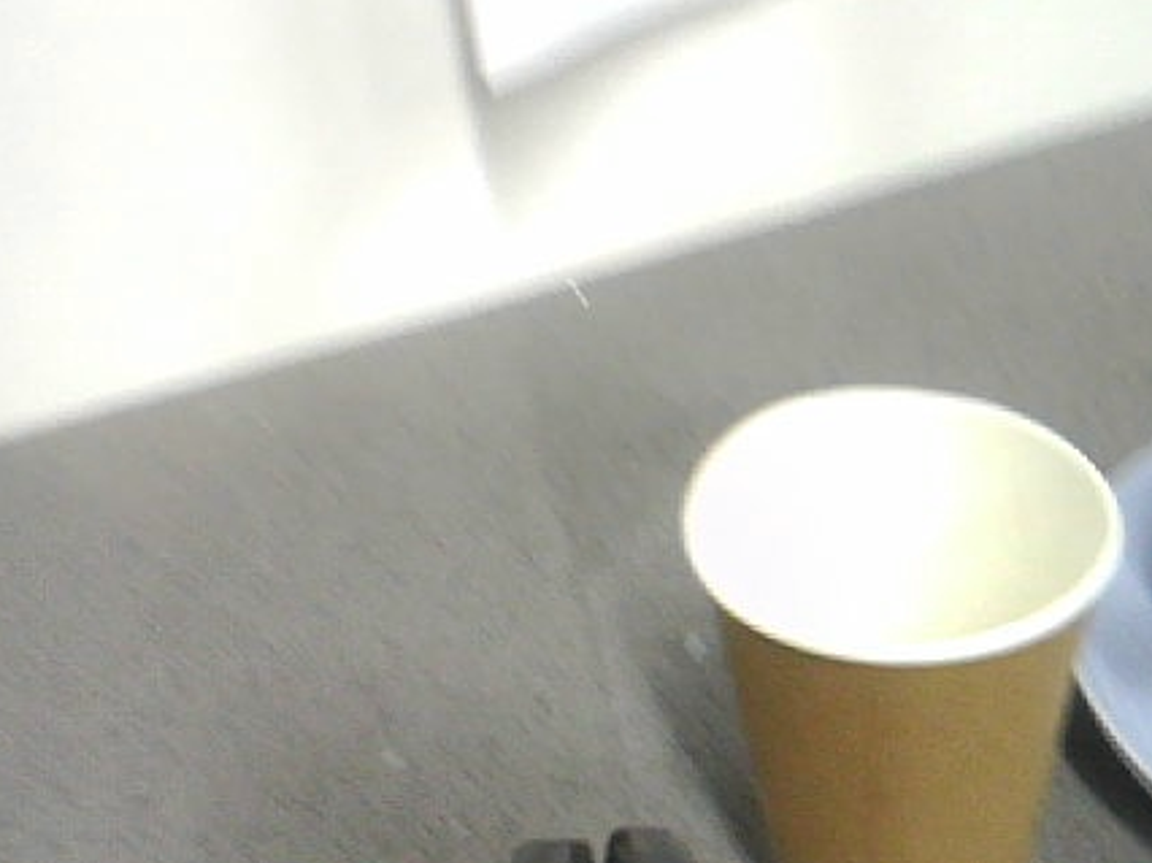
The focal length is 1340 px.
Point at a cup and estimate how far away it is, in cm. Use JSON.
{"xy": [904, 550], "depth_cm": 33.0}
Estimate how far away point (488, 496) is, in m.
0.531
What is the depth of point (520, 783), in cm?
41.2
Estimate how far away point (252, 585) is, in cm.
50.7
